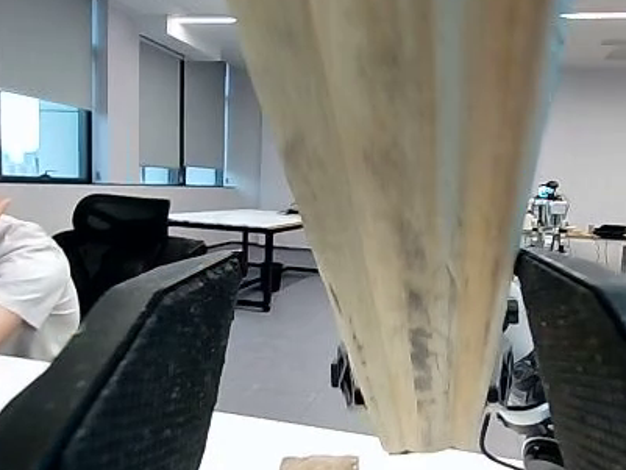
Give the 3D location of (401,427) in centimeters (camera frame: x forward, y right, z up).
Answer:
(13.5, 2.6, -5.5)

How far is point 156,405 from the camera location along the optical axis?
0.068 meters

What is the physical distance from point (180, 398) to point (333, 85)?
5.2 centimetres

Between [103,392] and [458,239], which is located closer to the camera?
[103,392]

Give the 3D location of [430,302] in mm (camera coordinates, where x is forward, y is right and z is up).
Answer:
(94, 24, -14)

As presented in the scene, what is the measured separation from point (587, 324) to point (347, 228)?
4.1 cm

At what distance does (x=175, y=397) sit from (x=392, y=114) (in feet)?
0.173

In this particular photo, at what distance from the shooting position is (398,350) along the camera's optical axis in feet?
0.350

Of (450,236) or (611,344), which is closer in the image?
(611,344)

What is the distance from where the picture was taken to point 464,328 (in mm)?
99

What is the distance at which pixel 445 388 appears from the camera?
0.379ft

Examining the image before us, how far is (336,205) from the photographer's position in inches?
3.19

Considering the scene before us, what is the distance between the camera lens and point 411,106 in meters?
0.067

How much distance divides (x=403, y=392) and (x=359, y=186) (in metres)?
0.066

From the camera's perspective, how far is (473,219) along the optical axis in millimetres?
79

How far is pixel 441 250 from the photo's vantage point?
0.084 metres

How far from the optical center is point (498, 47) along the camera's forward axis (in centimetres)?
6.0

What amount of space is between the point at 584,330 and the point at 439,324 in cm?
3.5

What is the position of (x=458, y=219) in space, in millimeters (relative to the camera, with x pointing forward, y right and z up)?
(79, 25, 3)
